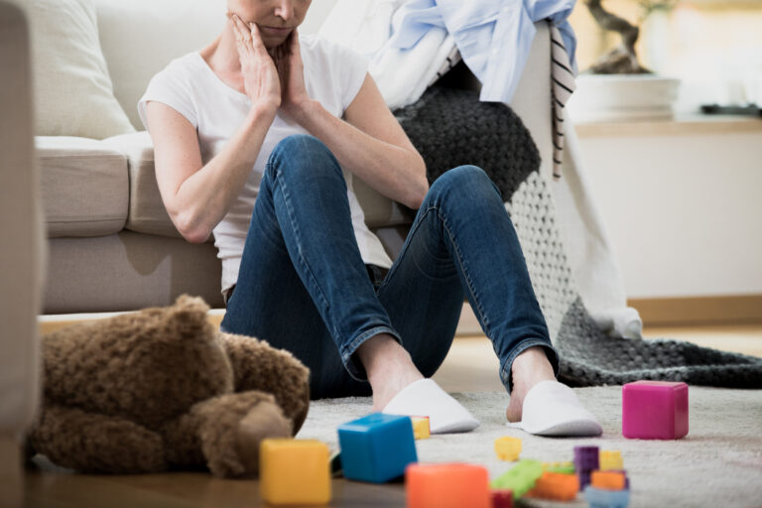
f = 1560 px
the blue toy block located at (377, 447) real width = 10 cm.
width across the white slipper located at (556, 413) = 9 cm.
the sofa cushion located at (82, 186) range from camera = 346 cm.
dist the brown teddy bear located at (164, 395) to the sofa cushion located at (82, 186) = 113 cm.
